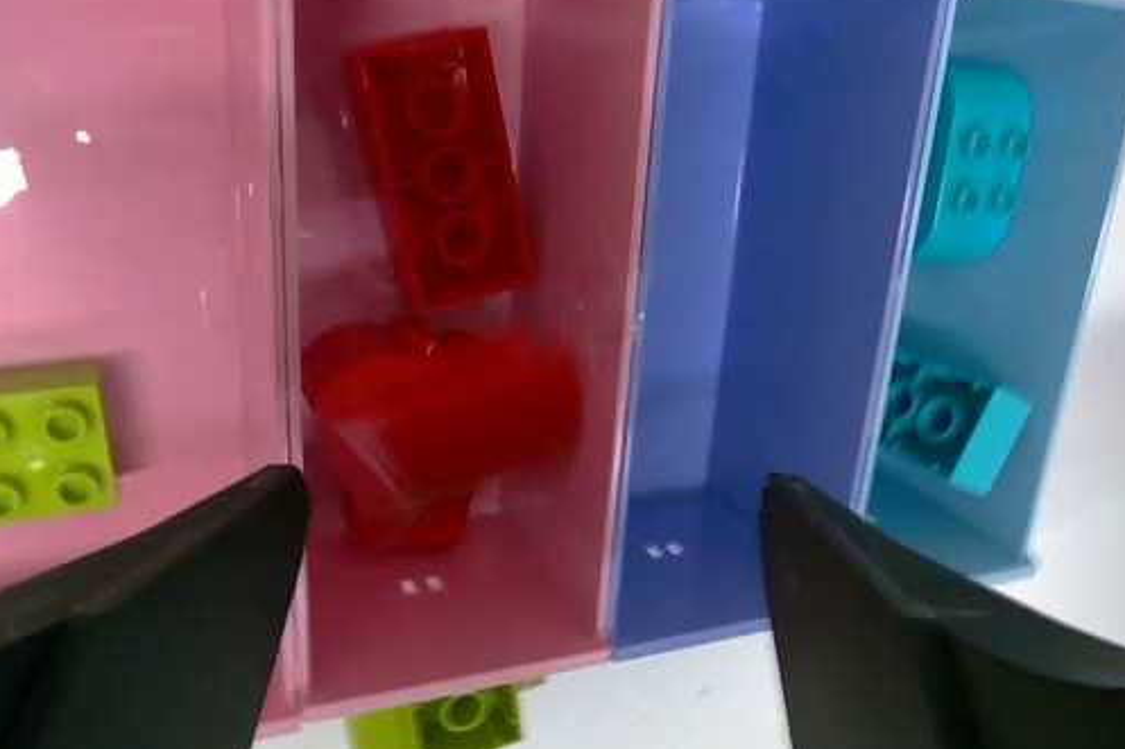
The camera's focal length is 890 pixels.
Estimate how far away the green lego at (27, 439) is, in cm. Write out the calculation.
Real size ≈ 3.5 cm
Opposite edges: (16, 367), (40, 517)
Size in pixels = √((40 - 16)² + (517 - 367)²) = 152 px
Depth = focal length × real size / size in pixels = 890 × 3.5 / 152 = 20.5 cm
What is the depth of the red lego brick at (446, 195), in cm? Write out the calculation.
Real size ≈ 6.4 cm
Opposite edges: (413, 36), (470, 304)
Size in pixels = √((470 - 413)² + (304 - 36)²) = 274 px
Depth = focal length × real size / size in pixels = 890 × 6.4 / 274 = 20.8 cm
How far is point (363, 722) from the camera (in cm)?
24.3
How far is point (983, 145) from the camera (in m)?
0.254
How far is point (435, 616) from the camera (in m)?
0.225
